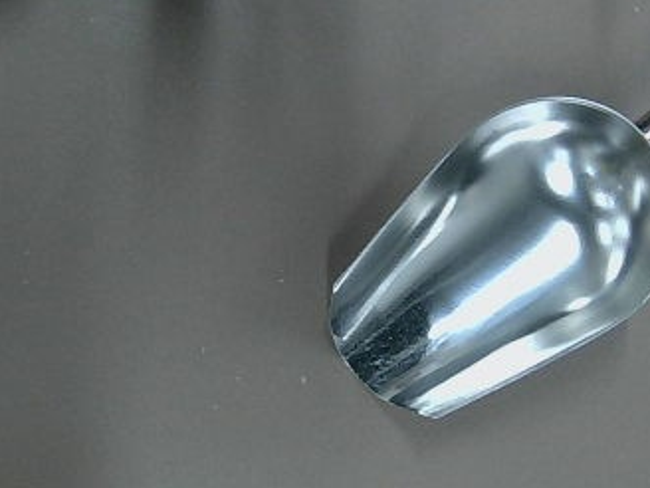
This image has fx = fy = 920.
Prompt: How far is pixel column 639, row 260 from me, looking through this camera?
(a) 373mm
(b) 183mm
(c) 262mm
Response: a

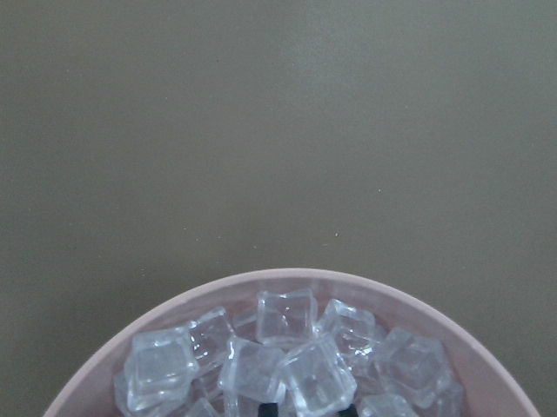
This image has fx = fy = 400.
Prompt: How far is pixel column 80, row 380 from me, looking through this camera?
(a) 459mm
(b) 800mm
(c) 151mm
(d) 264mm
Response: c

